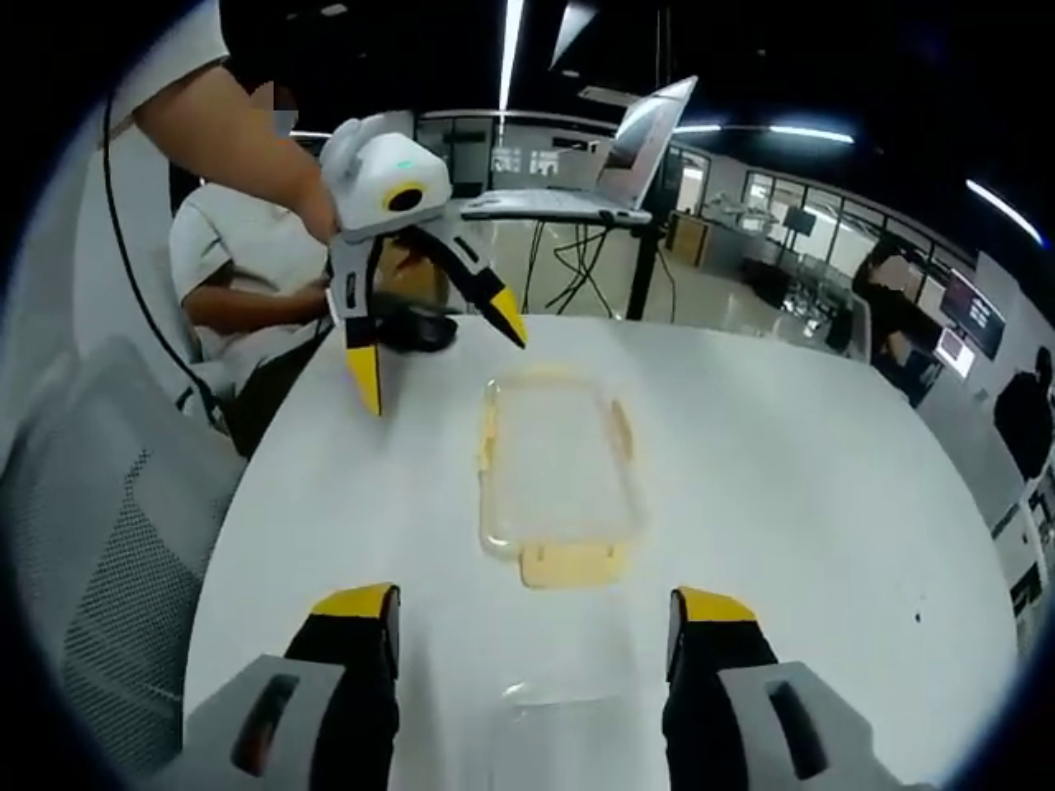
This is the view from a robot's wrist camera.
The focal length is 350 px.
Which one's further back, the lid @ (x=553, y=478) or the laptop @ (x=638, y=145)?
laptop
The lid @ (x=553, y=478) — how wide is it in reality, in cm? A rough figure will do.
11
